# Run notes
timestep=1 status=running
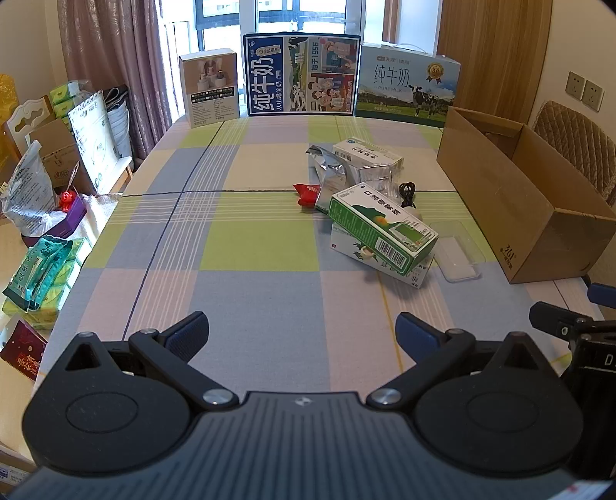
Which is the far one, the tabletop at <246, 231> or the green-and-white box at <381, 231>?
the tabletop
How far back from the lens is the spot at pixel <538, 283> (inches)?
12.4 inches
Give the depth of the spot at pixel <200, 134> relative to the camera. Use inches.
24.4 inches
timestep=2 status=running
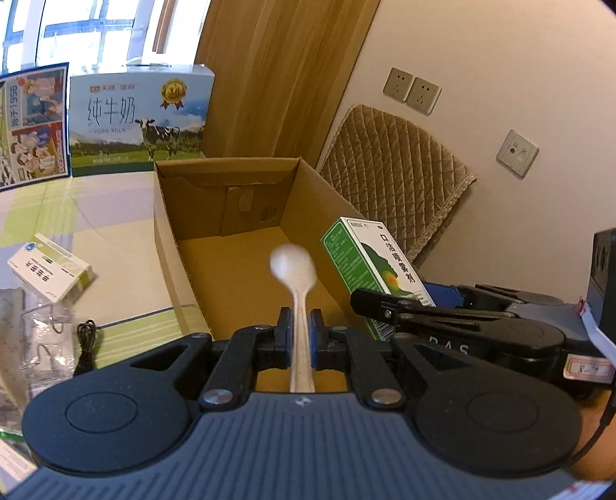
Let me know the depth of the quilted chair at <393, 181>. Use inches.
28.0 inches
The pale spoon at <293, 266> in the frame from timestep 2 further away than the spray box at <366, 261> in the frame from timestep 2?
no
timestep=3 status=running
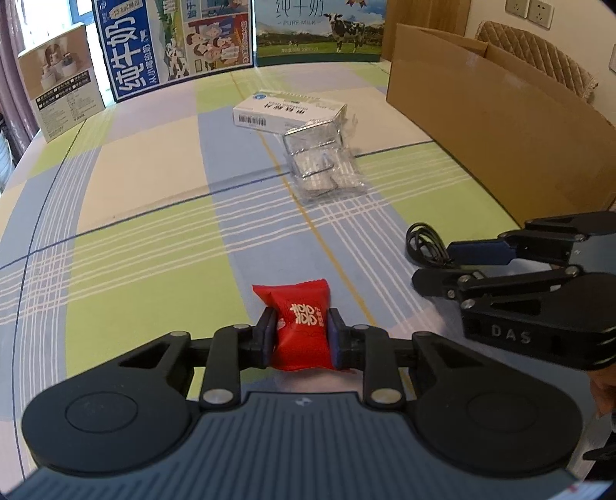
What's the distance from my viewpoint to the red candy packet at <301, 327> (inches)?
5.2 inches
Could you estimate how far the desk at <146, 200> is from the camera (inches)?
9.6 inches
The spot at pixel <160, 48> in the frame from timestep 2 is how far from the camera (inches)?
26.6 inches
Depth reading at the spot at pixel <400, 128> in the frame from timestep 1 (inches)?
26.1 inches
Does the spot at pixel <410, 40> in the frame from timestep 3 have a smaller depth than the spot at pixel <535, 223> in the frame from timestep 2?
yes
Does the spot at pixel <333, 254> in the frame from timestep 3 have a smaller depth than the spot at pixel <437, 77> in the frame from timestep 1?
yes
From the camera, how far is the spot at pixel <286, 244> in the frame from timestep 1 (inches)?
14.6 inches
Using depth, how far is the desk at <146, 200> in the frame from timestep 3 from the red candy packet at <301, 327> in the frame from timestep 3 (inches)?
8.0 inches
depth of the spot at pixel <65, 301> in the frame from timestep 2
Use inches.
9.2 inches
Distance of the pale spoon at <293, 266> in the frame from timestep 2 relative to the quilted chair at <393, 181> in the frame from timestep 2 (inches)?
24.4 inches
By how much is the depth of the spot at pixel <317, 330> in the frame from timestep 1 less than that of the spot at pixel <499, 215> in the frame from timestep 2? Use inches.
11.3 inches
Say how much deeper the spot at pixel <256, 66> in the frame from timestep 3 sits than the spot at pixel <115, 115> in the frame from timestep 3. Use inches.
4.3 inches
